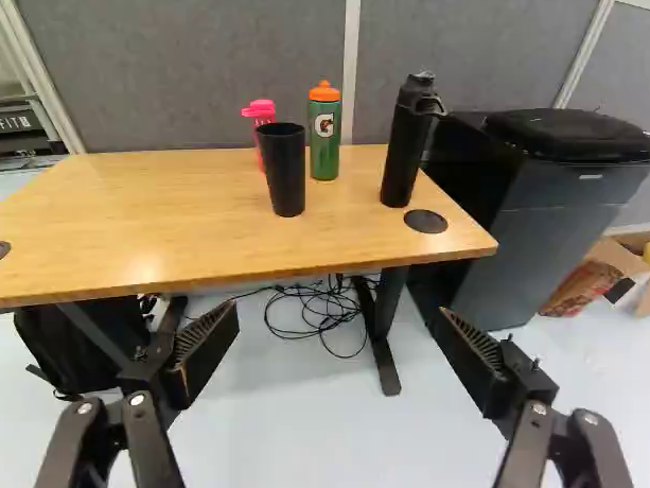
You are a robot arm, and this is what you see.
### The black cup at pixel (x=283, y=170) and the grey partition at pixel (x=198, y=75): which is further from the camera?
the grey partition

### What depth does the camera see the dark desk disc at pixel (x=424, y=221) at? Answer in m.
approx. 0.543 m

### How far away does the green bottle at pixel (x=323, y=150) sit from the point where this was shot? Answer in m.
approx. 0.638 m

